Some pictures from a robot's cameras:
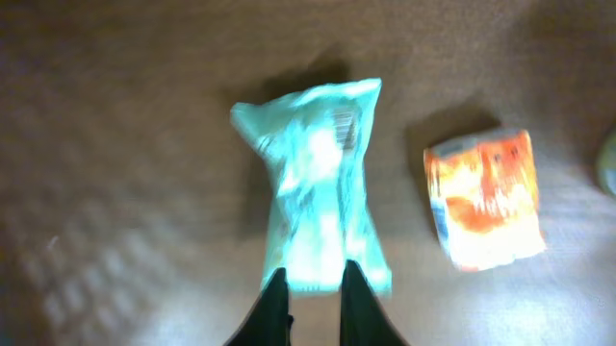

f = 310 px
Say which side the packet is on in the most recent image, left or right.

Right

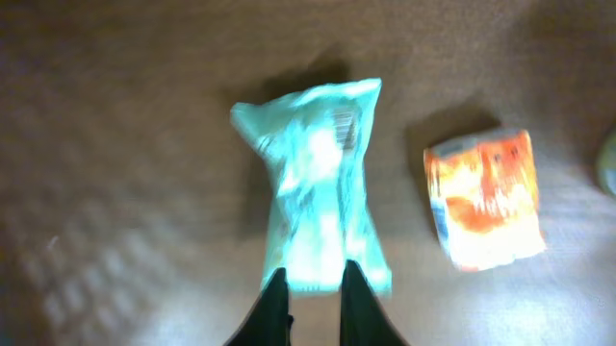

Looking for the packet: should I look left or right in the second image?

Right

